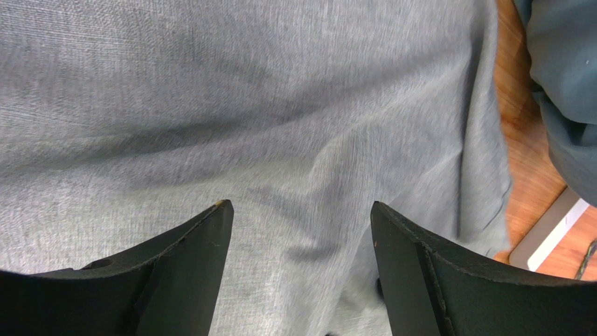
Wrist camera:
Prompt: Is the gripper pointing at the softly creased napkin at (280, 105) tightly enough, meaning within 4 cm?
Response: Yes

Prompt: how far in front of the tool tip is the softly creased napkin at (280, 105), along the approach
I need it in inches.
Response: 2.7 in

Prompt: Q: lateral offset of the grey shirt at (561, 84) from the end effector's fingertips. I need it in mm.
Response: 187 mm to the right

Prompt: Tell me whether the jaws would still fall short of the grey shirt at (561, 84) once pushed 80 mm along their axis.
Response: Yes

